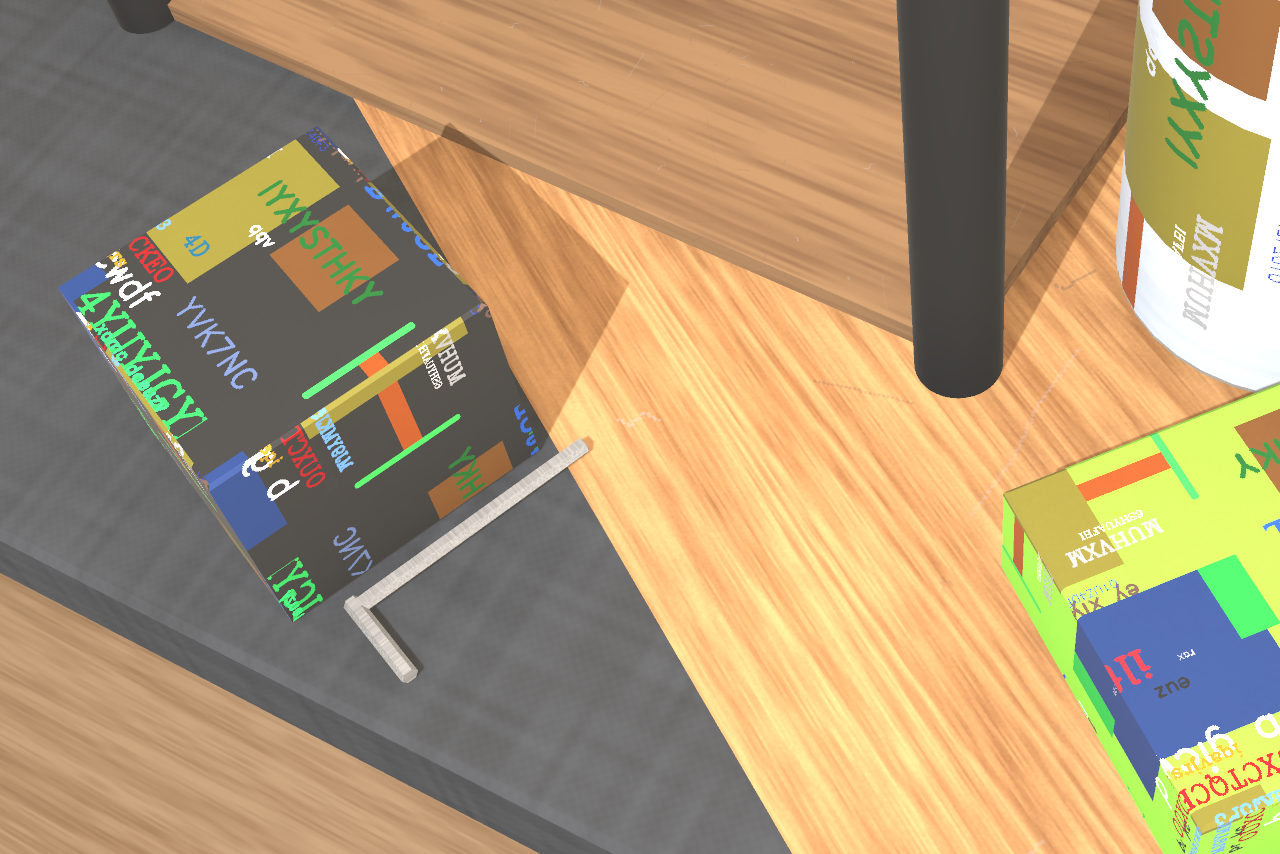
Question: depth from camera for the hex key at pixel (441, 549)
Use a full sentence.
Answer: The camera is separated from the hex key at pixel (441, 549) by 37.6cm.

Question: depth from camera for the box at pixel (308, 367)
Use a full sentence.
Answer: The camera is separated from the box at pixel (308, 367) by 34.5cm.

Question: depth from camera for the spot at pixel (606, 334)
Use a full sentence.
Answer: The camera is separated from the spot at pixel (606, 334) by 40.4cm.

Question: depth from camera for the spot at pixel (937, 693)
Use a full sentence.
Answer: The camera is separated from the spot at pixel (937, 693) by 34.4cm.

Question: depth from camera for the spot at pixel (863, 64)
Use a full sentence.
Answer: The camera is separated from the spot at pixel (863, 64) by 43.1cm.

